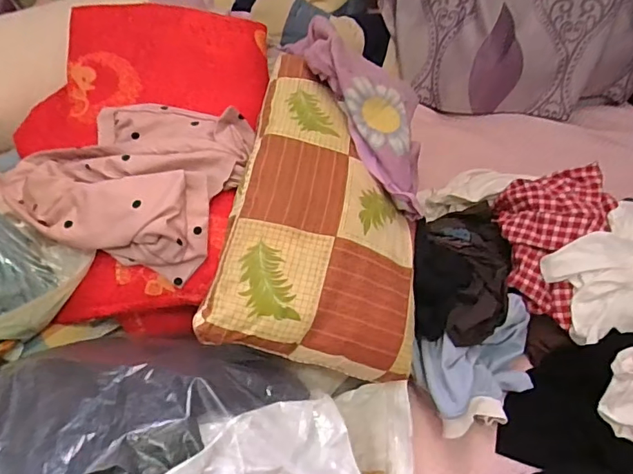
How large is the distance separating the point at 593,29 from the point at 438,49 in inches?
14.32

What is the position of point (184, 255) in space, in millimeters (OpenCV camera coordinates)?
(-199, 28, 736)

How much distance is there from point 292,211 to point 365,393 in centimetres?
31.6

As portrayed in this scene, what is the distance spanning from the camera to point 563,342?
0.870m

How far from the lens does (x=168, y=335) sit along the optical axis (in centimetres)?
81.7

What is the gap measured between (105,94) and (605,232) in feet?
3.115

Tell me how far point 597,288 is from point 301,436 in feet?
1.827

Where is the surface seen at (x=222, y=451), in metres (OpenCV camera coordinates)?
(-0.111, 0.255, 0.581)

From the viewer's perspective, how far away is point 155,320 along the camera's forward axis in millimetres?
809

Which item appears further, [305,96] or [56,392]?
[305,96]

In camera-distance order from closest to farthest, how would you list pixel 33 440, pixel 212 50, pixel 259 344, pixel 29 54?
pixel 33 440 < pixel 259 344 < pixel 212 50 < pixel 29 54

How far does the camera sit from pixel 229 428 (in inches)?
23.51

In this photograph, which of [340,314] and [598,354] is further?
[598,354]

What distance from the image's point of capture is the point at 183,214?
0.738 metres

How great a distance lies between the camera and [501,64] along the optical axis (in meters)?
1.168

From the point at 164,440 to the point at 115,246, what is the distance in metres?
0.305

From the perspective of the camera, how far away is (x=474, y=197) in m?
1.041

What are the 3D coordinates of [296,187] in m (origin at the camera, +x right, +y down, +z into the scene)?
(-0.031, -0.075, 0.743)

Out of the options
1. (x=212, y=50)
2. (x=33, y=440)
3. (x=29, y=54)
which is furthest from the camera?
(x=29, y=54)

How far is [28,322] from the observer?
75.0cm

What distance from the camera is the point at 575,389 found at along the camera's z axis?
80.9cm

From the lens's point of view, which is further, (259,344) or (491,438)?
(491,438)

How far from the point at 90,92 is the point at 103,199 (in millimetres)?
306
